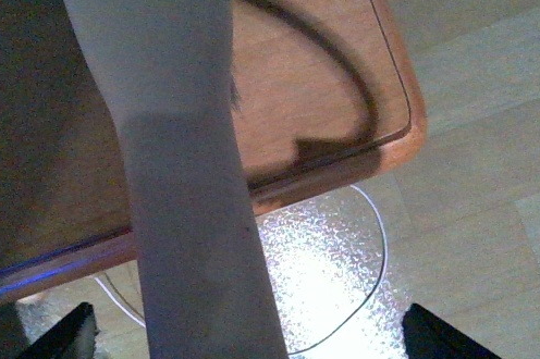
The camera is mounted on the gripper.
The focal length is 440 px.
Compared with the fingertips, the white handle at (x=188, y=228) sits off to the side by 1.3 centimetres to the left.
Relative to where the jaws point in the wrist view, the white handle at (x=188, y=228) is 2.3 centimetres up.
